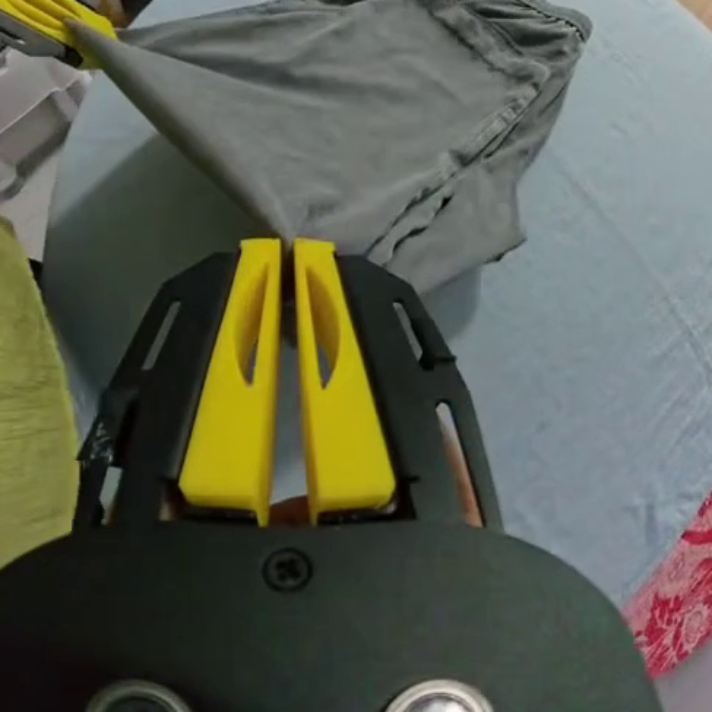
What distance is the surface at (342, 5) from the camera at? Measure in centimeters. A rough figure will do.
Depth: 35cm.
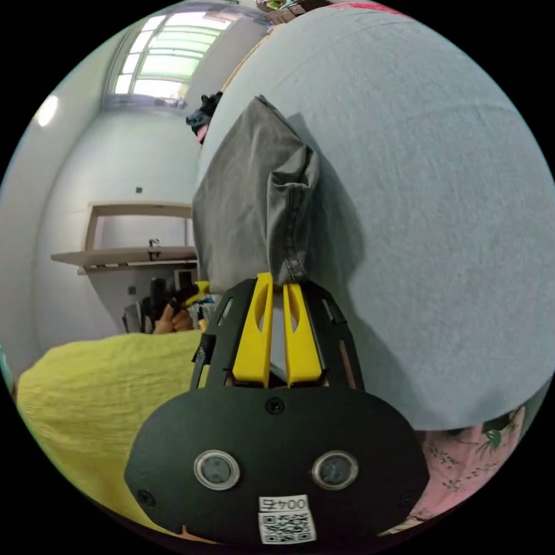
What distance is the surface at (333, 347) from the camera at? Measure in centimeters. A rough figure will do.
Depth: 7cm.
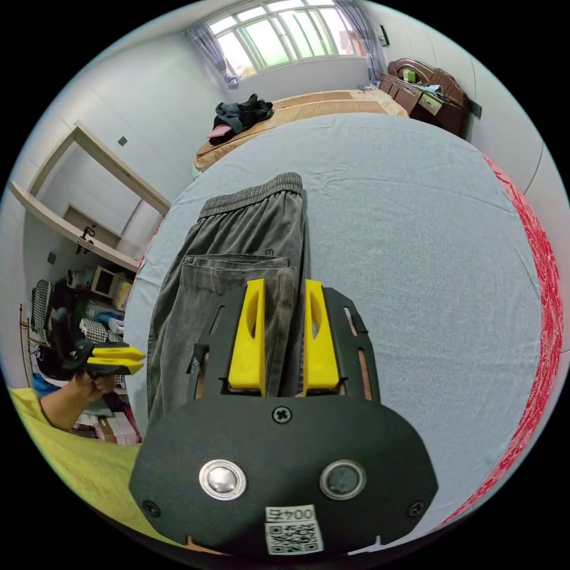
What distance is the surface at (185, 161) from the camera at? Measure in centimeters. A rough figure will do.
Depth: 147cm.
